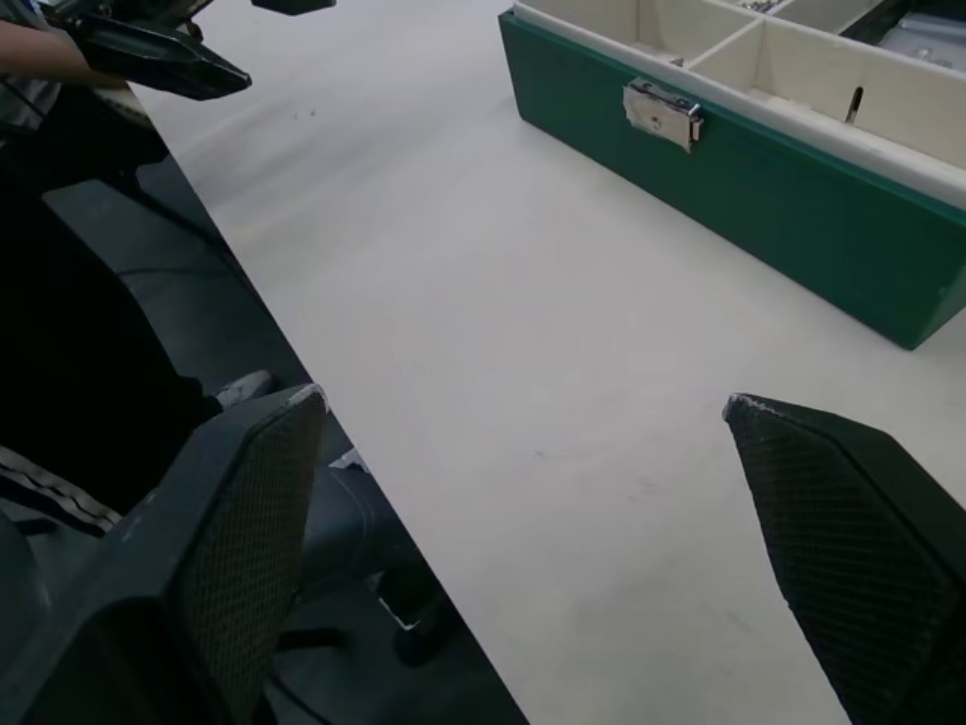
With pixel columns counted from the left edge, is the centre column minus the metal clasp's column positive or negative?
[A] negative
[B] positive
[A] negative

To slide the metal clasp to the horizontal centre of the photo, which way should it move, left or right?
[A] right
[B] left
[B] left

